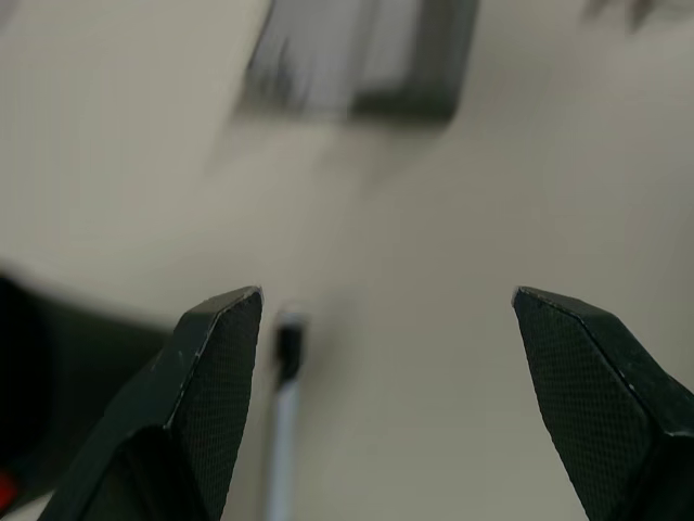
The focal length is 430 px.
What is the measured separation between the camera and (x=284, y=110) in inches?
9.65

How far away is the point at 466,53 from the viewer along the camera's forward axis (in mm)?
208

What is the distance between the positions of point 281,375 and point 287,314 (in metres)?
0.031

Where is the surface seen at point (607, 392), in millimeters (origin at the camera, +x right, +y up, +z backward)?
(41, -20, -66)

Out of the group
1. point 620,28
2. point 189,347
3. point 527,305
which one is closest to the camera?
point 189,347

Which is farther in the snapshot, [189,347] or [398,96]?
[398,96]

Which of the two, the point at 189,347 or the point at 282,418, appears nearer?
the point at 189,347

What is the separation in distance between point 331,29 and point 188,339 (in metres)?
0.227

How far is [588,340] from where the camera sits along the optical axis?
0.071 metres

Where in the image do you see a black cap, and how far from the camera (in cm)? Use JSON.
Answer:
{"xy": [284, 357], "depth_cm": 21.1}

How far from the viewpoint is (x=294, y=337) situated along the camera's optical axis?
0.691ft

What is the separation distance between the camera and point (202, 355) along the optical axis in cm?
6.7

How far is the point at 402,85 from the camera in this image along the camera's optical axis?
21.6cm

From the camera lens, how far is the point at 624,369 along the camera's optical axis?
2.54 inches

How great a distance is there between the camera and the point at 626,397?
6.2cm

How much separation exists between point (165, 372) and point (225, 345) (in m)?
0.015

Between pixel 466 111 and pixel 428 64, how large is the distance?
0.030 m

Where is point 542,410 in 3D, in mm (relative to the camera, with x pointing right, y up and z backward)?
(42, -32, -90)
